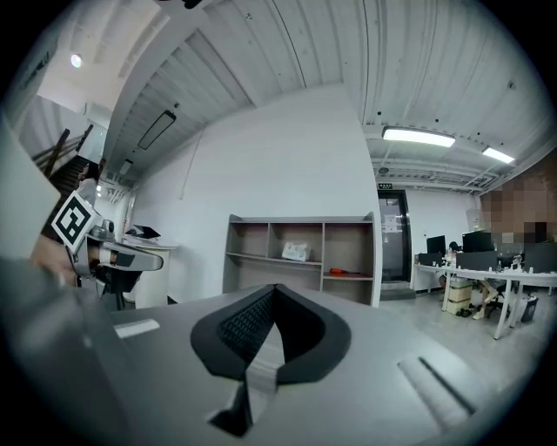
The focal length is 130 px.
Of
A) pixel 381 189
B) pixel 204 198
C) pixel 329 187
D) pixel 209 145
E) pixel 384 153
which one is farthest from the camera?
pixel 381 189

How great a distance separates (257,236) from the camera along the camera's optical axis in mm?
921

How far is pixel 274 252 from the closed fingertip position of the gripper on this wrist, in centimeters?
72.2

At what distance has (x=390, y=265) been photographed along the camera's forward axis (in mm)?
2431

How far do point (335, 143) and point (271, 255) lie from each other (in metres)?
0.920

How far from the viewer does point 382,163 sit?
192.3 cm

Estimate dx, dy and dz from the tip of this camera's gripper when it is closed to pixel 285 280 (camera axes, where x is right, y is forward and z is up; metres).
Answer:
(0.046, 0.684, -0.317)

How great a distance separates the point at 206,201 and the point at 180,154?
143.7cm

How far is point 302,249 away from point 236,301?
0.658 metres

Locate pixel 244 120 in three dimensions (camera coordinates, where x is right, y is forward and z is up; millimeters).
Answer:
(-398, 1304, 1190)

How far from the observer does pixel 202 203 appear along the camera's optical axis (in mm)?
1233

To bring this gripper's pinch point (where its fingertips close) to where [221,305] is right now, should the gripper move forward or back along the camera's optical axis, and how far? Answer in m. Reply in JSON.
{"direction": "back", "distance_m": 0.043}

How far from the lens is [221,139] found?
4.510ft

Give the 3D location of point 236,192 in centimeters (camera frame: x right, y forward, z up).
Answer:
(-36.4, 108.3, 24.5)

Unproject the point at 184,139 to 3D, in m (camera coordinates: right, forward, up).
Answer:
(-1.721, 1.881, 1.500)

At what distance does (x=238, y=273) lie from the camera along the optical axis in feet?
3.008

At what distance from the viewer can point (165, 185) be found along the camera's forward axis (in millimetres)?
1731

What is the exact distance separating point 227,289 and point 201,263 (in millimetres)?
446

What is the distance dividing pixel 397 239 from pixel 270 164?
10.972 feet

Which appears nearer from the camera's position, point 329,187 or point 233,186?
point 329,187

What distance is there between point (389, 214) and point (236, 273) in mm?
3503

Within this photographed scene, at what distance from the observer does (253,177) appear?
41.32 inches

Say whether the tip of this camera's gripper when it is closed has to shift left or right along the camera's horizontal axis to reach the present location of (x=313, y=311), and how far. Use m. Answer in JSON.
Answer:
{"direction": "right", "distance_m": 0.025}

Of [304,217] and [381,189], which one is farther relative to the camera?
[381,189]

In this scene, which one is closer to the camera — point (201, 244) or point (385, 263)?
point (201, 244)

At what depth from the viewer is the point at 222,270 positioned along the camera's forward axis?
0.979 m

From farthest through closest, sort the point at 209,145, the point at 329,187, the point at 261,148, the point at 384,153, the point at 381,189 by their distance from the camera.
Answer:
the point at 381,189 → the point at 384,153 → the point at 209,145 → the point at 261,148 → the point at 329,187
